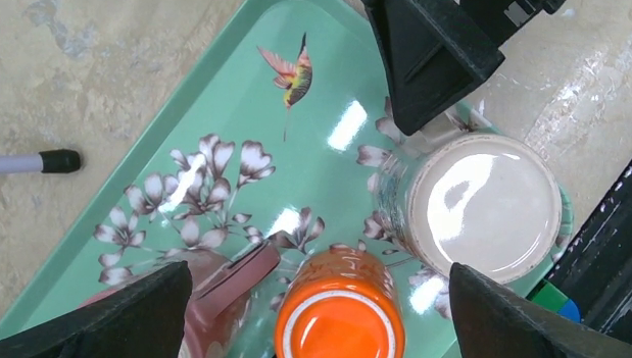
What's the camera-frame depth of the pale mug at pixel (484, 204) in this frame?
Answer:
20.2 centimeters
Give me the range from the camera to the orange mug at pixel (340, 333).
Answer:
26.5 centimeters
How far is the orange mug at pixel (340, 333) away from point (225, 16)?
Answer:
25.5 centimeters
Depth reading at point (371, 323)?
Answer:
26.3 centimeters
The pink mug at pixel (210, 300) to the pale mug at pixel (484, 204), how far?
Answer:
16.9 centimeters
